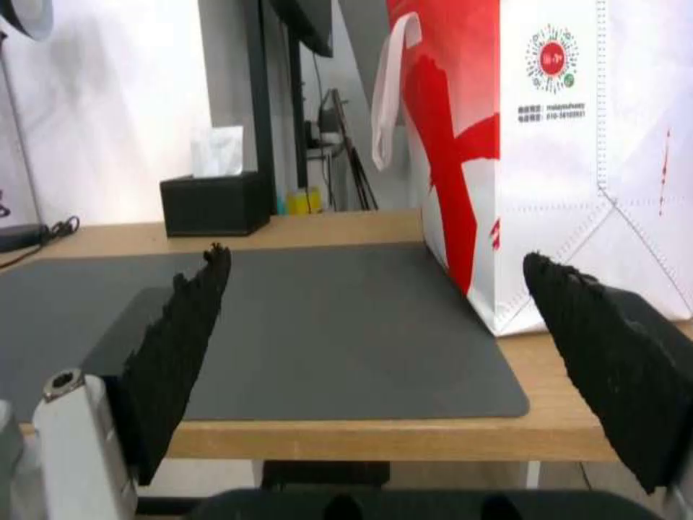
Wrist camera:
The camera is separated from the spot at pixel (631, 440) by 84 mm.
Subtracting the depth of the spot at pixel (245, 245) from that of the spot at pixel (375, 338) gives -328 mm.
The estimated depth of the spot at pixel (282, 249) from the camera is 663 mm.
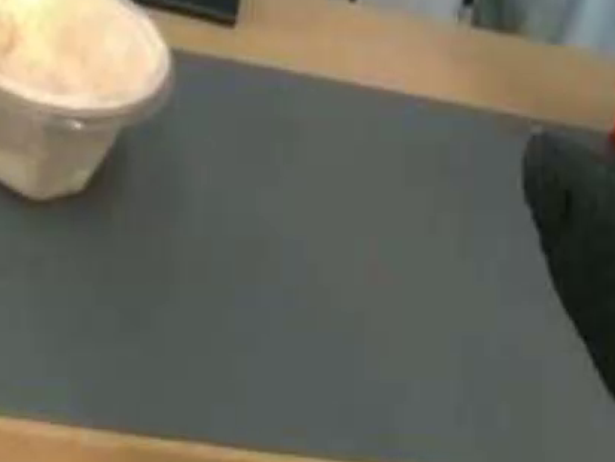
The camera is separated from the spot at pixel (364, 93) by 673 mm.
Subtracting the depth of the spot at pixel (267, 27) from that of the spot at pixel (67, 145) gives -404 mm.
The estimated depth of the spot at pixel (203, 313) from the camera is 372 mm.
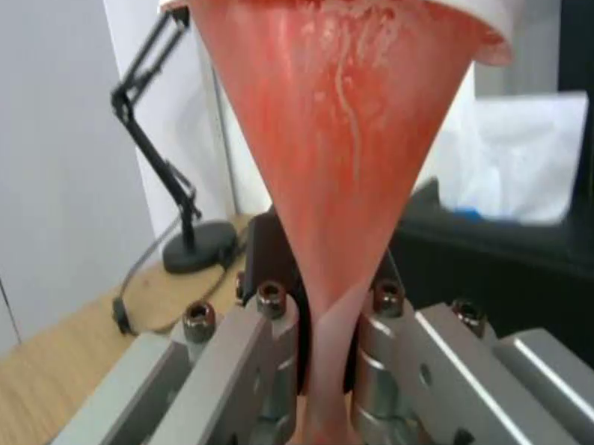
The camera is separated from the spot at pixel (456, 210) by 390 mm.
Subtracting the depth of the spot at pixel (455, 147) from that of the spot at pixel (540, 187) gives -58 mm.
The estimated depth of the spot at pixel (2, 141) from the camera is 797 mm.
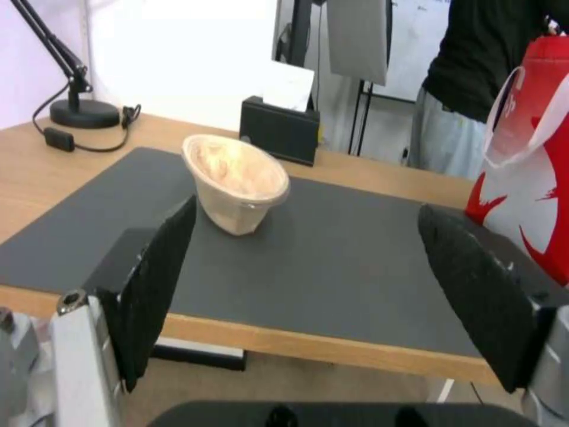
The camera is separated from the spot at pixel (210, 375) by 1185 mm.
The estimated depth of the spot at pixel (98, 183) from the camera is 448 mm.
